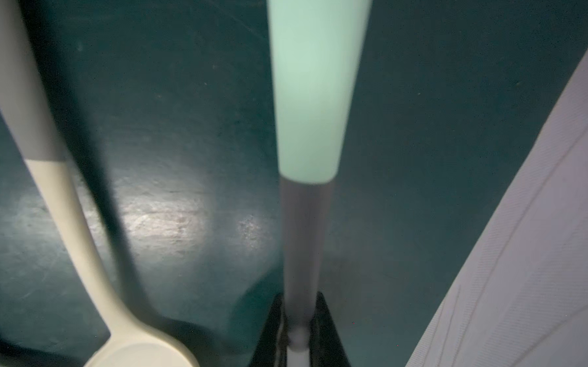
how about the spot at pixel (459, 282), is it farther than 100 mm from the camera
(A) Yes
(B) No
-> A
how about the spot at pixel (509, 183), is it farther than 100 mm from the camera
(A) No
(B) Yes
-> B
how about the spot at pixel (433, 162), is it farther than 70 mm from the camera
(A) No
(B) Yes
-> B
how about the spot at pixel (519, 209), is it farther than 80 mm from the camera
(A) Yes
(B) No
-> A
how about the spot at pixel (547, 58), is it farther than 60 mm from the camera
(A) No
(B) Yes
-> B
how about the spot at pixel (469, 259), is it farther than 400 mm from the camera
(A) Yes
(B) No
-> B
